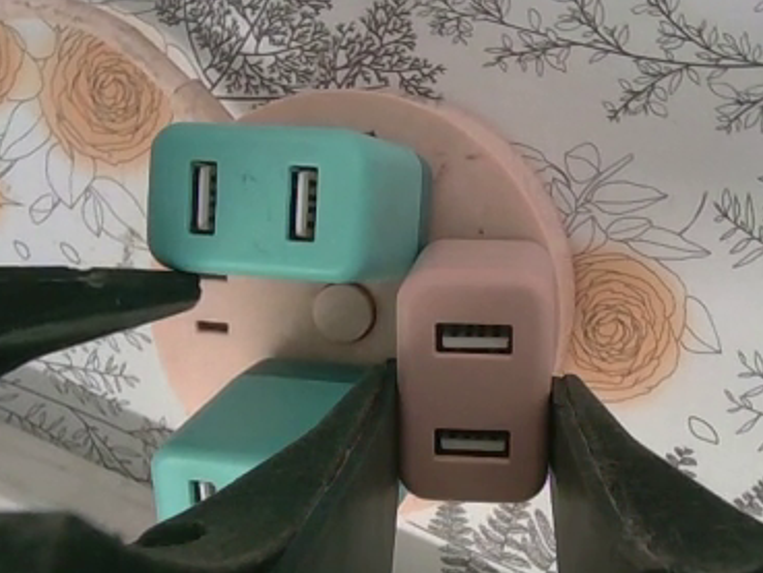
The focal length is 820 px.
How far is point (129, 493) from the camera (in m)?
0.235
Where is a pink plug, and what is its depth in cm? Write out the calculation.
Position in the image: (474, 296)
Opposite edges: (398, 371), (553, 371)
Span in the image = 553 − 398 = 155 px
Physical span ≈ 2.5 cm
Distance = focal length × physical span / span in the image = 820 × 2.5 / 155 = 13.2 cm
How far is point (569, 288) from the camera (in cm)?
19.7
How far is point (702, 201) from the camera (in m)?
0.197
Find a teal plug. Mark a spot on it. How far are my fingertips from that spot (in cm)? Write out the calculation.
Where the fingertips would meet: pixel (476, 389), depth ≈ 14.9 cm
Teal plug: pixel (286, 203), depth ≈ 13.4 cm
Forward = object depth − fingertip depth = 13.4 − 14.9 = -1.5 cm
Right of the fingertips ≈ -3.1 cm
Down from the fingertips ≈ -3.2 cm
Distance = √(forward² + right² + down²) = √((-1.5)² + (-3.1)² + (-3.2)²) = 4.7 cm
